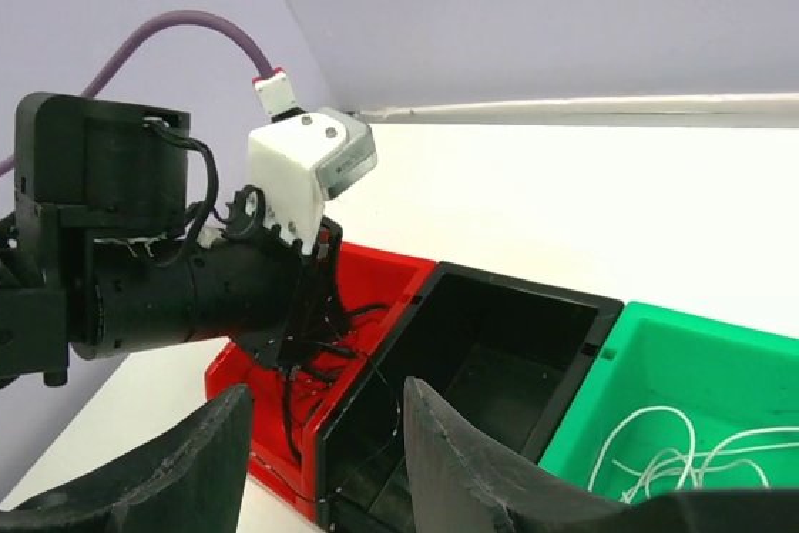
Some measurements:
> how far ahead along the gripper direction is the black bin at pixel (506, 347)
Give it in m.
Close to 0.148 metres.
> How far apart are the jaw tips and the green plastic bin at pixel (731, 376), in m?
0.217 metres in a straight line.
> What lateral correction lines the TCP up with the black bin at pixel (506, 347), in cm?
About 11.3 centimetres right.
